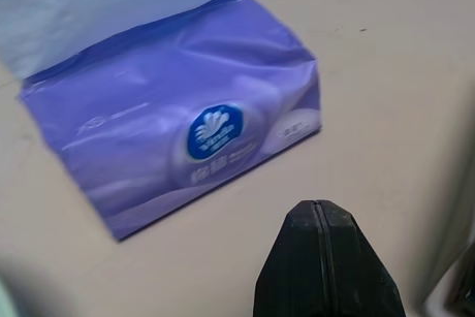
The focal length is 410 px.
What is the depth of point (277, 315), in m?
0.078
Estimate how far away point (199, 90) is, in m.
0.167
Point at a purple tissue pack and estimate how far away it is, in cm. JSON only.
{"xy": [184, 128], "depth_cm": 16.1}
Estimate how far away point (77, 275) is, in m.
0.173
